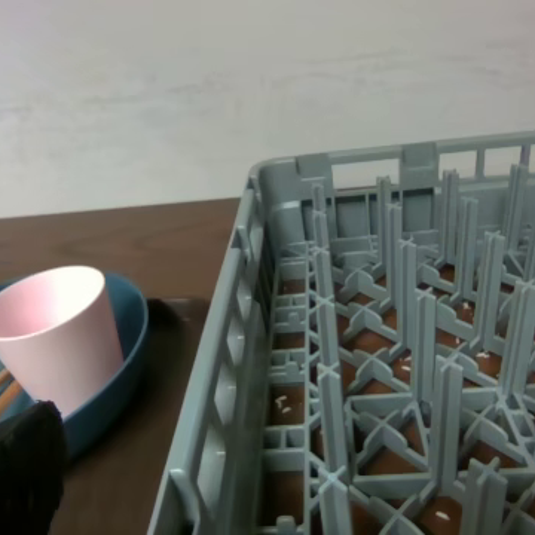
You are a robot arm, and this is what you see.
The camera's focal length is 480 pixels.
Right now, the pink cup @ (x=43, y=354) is 21.2 centimetres from the gripper tips.
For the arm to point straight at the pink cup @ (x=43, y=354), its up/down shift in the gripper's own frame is 8.0 centimetres down.
